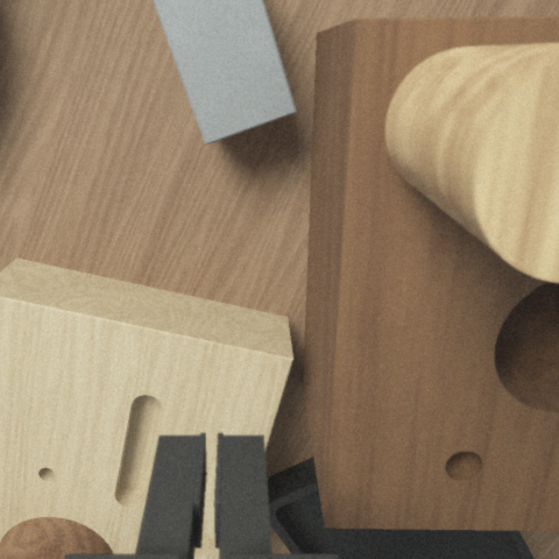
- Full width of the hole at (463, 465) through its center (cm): 1.0
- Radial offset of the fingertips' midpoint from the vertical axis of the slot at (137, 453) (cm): 5.7
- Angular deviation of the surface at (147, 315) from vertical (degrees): 0
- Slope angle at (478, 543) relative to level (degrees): 0
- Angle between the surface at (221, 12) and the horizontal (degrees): 0
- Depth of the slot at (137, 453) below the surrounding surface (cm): 0.9
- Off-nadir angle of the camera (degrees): 22
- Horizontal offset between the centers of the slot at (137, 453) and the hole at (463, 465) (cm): 10.7
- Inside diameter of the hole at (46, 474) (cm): 0.6
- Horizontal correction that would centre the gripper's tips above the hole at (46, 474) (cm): 8.9
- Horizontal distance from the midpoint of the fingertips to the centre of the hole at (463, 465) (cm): 7.0
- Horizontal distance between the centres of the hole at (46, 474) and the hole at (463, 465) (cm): 14.4
